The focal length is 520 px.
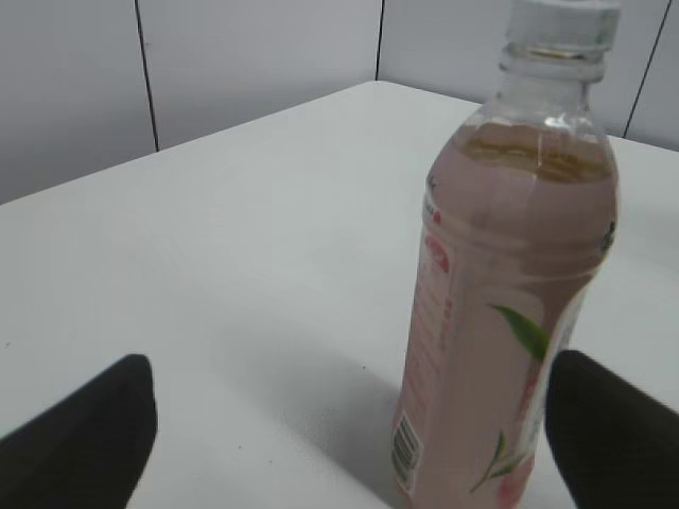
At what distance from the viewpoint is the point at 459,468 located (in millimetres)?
220

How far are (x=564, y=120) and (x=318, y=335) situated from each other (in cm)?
21.9

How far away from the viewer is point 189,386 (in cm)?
29.5

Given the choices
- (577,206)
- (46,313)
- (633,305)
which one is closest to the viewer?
(577,206)

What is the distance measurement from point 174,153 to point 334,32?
1.148ft

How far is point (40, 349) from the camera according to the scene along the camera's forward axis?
1.027 feet

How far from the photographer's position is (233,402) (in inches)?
11.33

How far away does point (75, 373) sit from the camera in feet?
0.98

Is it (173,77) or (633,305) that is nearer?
(633,305)

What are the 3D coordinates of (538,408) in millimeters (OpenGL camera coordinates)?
(79, -68, -209)

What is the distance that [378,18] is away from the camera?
825 millimetres

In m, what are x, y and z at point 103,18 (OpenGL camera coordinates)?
(-0.238, 0.220, -0.531)

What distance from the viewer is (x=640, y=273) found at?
0.42 m

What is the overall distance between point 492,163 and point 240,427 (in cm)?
19.4

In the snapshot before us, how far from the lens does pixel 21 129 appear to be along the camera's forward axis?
512mm

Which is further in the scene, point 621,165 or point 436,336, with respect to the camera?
point 621,165

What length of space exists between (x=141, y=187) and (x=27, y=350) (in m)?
0.21

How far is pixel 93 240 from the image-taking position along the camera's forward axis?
0.41 metres

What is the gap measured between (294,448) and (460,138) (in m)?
0.18

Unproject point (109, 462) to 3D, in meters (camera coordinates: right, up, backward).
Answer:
(-0.039, -0.038, -0.089)

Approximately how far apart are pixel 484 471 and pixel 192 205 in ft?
1.11

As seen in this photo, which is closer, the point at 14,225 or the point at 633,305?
the point at 633,305

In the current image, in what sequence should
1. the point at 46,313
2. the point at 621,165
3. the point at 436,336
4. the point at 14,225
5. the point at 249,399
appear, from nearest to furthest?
the point at 436,336, the point at 249,399, the point at 46,313, the point at 14,225, the point at 621,165
